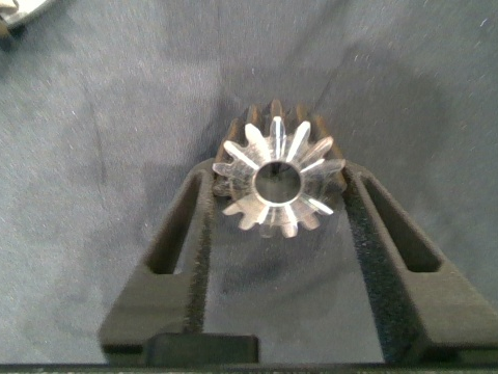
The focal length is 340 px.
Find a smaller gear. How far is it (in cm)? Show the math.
Position in the image: (278, 172)
Edges: (224, 163), (325, 188)
Span in the image = √((325 − 224)² + (188 − 163)²) = 104 px
Actual span ≈ 3.3 cm
Depth = focal length × actual span / span in the image = 340 × 3.3 / 104 = 10.8 cm
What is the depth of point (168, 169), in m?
0.135
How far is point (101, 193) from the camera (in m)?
0.142
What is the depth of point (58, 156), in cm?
13.6
